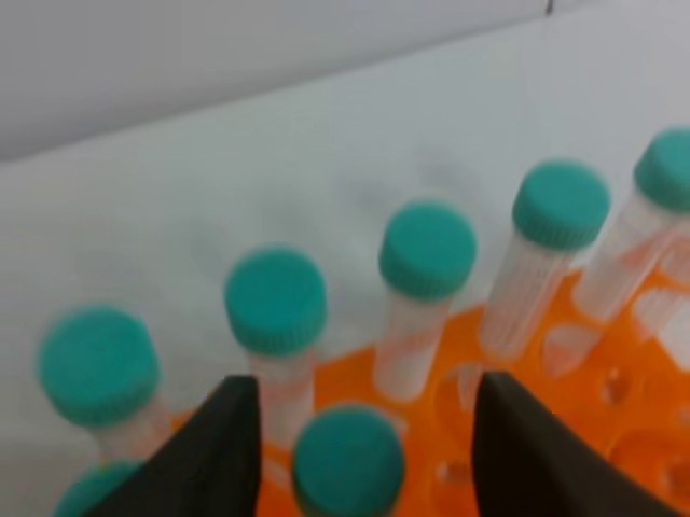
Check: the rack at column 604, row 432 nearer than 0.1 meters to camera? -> No
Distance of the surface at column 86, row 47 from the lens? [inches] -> 12.5
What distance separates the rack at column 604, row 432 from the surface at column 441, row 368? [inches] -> 2.4
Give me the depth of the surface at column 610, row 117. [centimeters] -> 37.9
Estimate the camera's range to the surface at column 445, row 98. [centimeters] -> 38.2
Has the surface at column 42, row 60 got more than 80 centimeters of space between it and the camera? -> No
